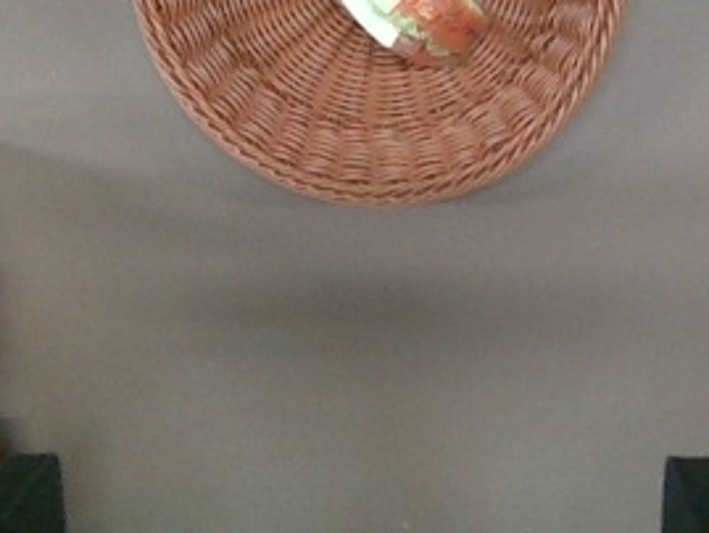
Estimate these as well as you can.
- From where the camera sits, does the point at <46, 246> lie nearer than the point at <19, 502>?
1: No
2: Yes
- 1
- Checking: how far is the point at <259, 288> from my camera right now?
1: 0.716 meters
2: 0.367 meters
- 1
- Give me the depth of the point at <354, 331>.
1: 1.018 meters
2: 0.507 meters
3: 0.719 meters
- 3
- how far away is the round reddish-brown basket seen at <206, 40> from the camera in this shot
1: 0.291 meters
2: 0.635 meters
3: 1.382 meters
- 2
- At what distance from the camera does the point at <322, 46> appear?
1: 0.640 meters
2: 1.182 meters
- 1
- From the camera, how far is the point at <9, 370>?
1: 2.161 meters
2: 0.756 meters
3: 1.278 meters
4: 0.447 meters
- 2
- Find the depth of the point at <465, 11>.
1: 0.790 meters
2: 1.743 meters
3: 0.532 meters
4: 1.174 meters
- 3
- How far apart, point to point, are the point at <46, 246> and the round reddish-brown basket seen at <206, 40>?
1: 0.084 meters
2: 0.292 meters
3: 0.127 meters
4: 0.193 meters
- 4
